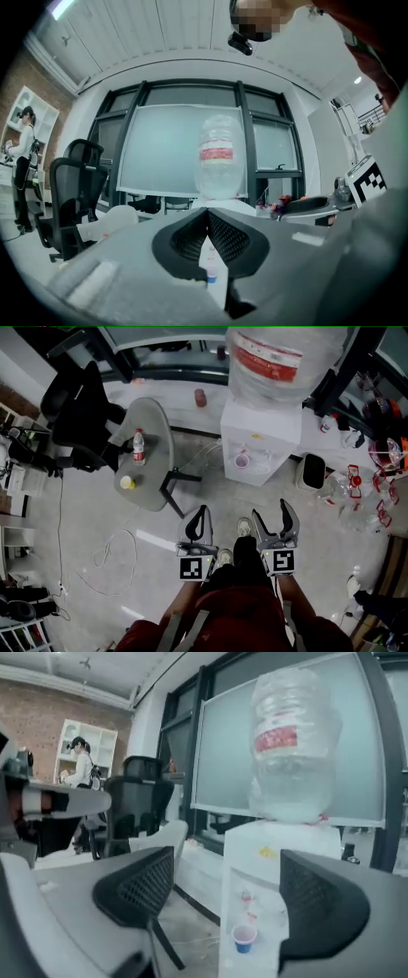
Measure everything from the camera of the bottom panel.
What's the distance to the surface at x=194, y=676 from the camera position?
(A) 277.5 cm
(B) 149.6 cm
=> (B)
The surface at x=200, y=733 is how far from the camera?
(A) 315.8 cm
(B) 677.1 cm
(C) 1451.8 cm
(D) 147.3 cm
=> (D)
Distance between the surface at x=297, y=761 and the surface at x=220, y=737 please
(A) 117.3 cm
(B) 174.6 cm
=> (A)
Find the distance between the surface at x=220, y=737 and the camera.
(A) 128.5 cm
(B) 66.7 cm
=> (A)
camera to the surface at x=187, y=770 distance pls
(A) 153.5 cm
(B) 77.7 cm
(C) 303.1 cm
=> (A)
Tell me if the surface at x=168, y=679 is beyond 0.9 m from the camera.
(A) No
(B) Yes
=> (B)
